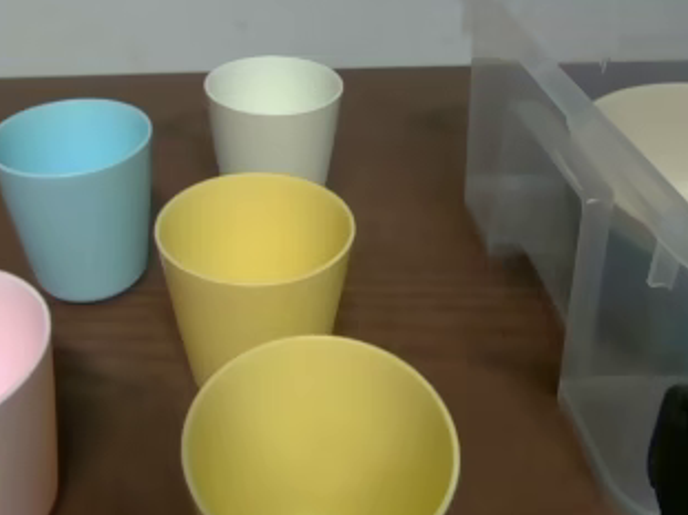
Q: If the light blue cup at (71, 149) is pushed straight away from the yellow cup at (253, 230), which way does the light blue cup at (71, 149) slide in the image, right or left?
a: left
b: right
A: a: left
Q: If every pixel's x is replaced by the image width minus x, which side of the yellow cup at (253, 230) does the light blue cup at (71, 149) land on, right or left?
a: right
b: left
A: a: right
